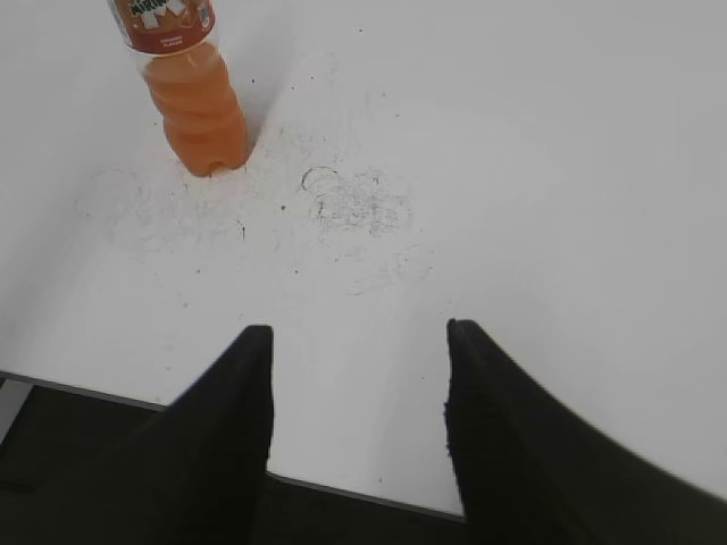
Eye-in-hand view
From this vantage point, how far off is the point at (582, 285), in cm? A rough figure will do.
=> ~37 cm
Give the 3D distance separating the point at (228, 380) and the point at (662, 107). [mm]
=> ~469 mm
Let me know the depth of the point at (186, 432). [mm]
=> ~78 mm
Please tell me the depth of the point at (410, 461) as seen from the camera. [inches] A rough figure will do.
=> ~12 in
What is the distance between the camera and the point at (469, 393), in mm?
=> ~98 mm
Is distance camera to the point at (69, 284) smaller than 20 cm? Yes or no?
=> no
